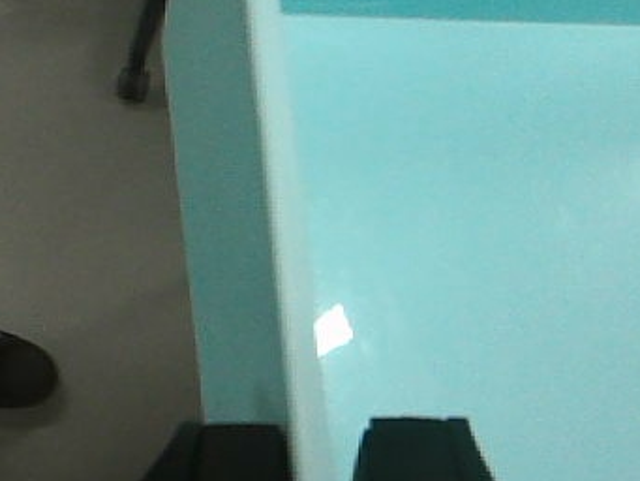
1. depth from camera for the blue bin @ <573, 277>
231mm
2. Who's farther from the camera here, the point at <385, 449> or the point at <98, 226>?
the point at <98, 226>
3. From the camera, how far is the point at <487, 123>?
240mm
